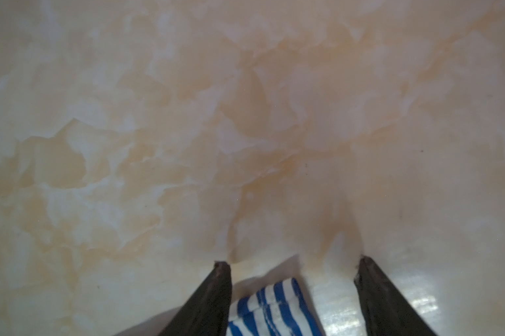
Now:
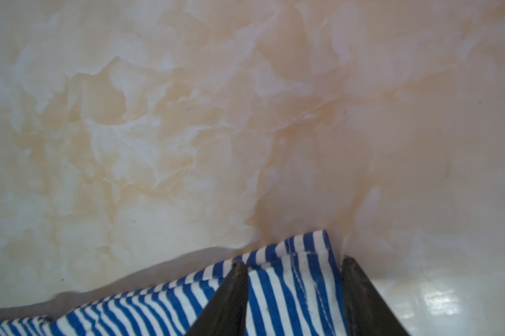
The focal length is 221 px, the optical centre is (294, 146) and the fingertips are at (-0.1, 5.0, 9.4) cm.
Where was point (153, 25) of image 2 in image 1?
[112, 87]
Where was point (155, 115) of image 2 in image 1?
[118, 176]
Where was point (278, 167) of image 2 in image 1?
[247, 220]
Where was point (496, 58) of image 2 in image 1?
[432, 114]
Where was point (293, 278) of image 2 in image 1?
[268, 329]
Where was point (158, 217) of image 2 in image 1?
[124, 281]
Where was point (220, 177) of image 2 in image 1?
[189, 233]
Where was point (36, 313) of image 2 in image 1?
out of view
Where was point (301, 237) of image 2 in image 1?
[271, 287]
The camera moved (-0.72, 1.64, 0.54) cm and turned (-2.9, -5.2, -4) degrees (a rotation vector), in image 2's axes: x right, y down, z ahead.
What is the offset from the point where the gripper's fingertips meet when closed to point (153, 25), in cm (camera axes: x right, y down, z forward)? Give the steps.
Match in image 1: (112, 87)
Lens distortion: small, but non-square pixels can throw off triangulation
Depth by eye ≈ 10.2 cm
Right of the camera ≈ -6.5 cm
Down from the camera ≈ -5.2 cm
From the fingertips = (right, down, depth) - fingertips = (-6.5, -5.2, 10.2) - (-0.1, 5.0, 9.4) = (-6.4, -10.2, 0.8) cm
Would the fingertips close on that exact spot? no
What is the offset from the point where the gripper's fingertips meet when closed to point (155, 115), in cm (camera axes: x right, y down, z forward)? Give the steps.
Match in image 1: (118, 176)
Lens distortion: small, but non-square pixels can throw off triangulation
Depth by eye ≈ 10.7 cm
Right of the camera = (x - centre x) × depth / focal length = (155 - 294) × 10.7 / 221 = -6.7 cm
Down from the camera = (y - centre y) × depth / focal length = (115 - 146) × 10.7 / 221 = -1.5 cm
From the fingertips = (right, down, depth) - fingertips = (-6.7, -1.5, 10.7) - (-0.1, 5.0, 9.4) = (-6.6, -6.5, 1.3) cm
Would the fingertips close on that exact spot? no
